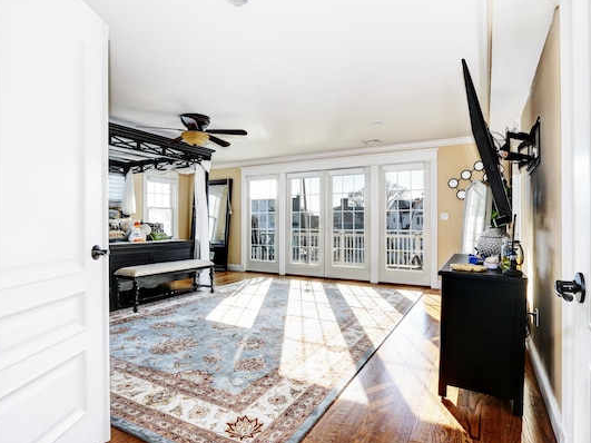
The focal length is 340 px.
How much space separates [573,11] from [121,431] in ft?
8.10

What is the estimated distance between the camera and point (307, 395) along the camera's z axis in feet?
6.81

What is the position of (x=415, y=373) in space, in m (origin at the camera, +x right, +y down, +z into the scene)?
(0.85, 1.07, 2.41)

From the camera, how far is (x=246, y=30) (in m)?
2.37

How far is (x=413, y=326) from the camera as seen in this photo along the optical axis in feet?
11.5

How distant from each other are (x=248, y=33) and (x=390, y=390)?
2.57 metres

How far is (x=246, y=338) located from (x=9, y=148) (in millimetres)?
2402

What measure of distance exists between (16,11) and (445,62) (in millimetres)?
2783

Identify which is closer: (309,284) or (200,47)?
(200,47)

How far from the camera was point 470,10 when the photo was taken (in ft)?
6.88

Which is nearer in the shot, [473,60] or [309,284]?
[473,60]

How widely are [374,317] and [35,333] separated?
3.22 metres

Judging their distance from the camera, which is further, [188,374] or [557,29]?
[188,374]

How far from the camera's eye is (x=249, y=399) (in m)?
2.04

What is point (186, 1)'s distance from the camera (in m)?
2.07

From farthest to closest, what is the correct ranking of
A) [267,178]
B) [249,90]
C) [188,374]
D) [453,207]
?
[267,178] → [453,207] → [249,90] → [188,374]

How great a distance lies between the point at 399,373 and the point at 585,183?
6.23 ft

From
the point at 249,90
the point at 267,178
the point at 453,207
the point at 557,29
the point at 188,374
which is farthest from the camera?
the point at 267,178

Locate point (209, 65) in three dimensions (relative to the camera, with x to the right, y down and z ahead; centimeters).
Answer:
(-72, -132, 291)

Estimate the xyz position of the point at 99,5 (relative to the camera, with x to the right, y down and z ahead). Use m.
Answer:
(-1.19, -1.32, 2.11)

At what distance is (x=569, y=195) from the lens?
4.42 feet

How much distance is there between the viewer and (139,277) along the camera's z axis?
4.23 m

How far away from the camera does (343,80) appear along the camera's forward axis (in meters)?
3.19
